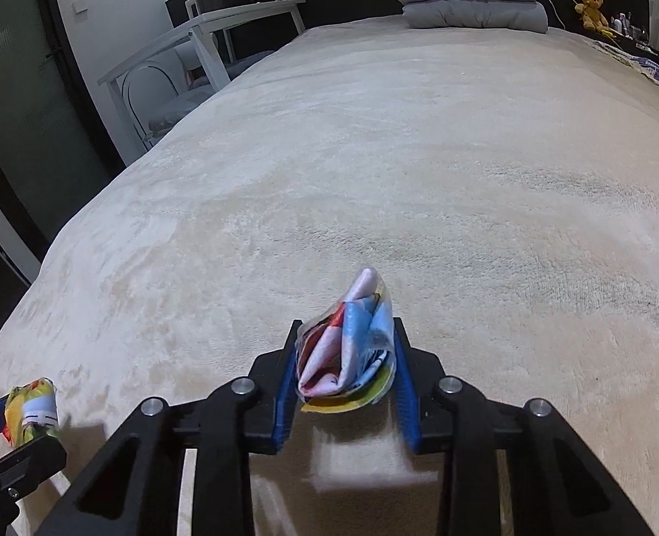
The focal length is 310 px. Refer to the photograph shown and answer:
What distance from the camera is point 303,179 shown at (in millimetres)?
216

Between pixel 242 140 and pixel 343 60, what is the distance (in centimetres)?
36.5

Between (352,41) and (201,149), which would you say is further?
(352,41)

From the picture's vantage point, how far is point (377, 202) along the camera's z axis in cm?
18.1

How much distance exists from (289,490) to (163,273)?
0.508 ft

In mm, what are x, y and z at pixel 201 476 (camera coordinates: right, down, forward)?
(-27, 44, 49)

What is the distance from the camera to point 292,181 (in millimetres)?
217

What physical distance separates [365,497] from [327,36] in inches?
52.69

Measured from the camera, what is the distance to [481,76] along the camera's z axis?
31.1cm

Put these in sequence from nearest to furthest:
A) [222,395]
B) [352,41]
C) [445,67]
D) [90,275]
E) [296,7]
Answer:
[222,395] → [90,275] → [445,67] → [352,41] → [296,7]

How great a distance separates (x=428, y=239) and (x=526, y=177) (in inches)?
3.59

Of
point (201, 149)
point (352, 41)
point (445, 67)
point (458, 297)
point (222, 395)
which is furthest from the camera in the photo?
point (352, 41)

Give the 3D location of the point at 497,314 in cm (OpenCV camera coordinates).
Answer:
(7.5, 2.2, 12.1)

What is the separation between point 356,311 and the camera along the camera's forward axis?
0.09m

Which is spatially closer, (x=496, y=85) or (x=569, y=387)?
(x=569, y=387)

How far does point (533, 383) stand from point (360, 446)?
0.07 m

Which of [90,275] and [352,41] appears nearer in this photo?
[90,275]

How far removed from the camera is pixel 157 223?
0.23 m

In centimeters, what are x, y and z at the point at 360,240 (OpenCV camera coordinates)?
(1.7, -1.5, 16.5)

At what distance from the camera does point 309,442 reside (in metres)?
0.11

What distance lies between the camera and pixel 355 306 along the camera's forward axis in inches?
3.70

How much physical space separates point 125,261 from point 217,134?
21.2cm

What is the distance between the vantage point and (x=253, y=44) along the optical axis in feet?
4.61
